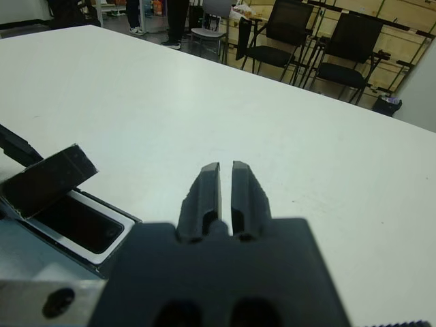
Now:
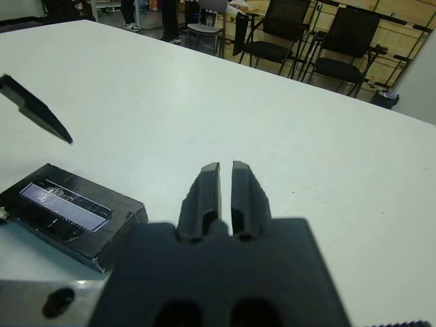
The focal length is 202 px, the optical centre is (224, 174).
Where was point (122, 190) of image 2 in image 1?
[122, 197]
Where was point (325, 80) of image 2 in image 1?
[328, 85]
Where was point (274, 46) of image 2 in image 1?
[277, 51]
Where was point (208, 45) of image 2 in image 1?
[211, 50]
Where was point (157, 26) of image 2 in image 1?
[161, 30]
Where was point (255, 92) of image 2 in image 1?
[257, 98]
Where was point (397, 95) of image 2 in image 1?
[400, 101]
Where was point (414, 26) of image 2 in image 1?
[417, 32]
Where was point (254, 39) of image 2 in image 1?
[257, 44]
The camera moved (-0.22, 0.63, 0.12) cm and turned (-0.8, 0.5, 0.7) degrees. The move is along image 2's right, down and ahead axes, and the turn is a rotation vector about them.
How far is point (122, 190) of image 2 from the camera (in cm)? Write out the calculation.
Same point in image 1: (122, 197)
Lens distortion: small
Without the rotation = (122, 197) rotated by (0.8, -0.5, -0.7) degrees = (120, 196)
Disparity in y = 196 - 190 = 6 px, too small to triangulate
Depth ≈ 20.9 cm
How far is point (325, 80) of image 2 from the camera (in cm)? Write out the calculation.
Same point in image 1: (328, 85)
Lens distortion: small
Without the rotation = (328, 85) rotated by (0.8, -0.5, -0.7) degrees = (325, 81)
Disparity in y = 81 - 80 = 1 px, too small to triangulate
Depth ≈ 202.2 cm
